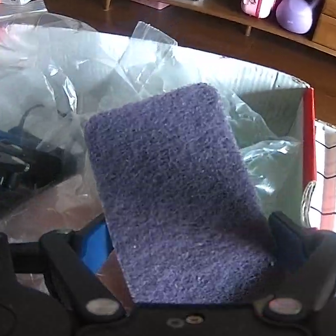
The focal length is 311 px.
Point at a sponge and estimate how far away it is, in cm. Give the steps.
Position in the image: (169, 177)
Opposite edges: (108, 228), (252, 182)
Apparent size = √((252 − 108)² + (228 − 182)²) = 151 px
Physical size ≈ 6.0 cm
Distance = focal length × physical size / apparent size = 311 × 6.0 / 151 = 12.4 cm
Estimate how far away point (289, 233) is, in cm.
10.7
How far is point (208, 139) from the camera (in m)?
0.13
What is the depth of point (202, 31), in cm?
151.2
